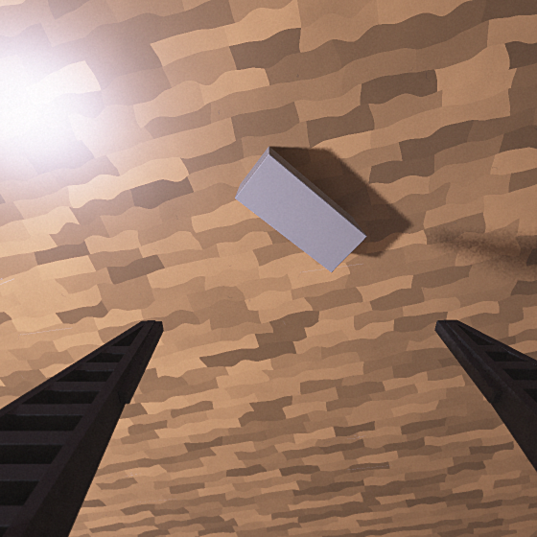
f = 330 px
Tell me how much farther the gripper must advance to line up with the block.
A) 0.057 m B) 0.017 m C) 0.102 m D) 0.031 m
C) 0.102 m
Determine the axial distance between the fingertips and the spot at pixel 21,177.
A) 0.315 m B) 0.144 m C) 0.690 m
B) 0.144 m
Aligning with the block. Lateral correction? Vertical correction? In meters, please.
Right by 0.008 m; up by 0.010 m.
